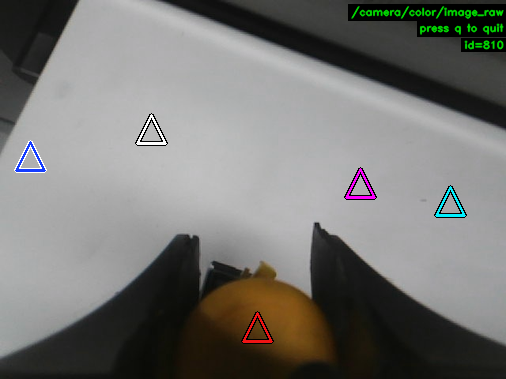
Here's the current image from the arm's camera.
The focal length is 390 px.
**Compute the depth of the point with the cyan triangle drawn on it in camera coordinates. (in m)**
0.235

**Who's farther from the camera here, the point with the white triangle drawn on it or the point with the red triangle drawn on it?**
point with the white triangle drawn on it

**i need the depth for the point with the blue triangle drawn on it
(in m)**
0.216

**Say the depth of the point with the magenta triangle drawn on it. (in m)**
0.232

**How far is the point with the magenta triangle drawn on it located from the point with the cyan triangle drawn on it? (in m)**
0.056

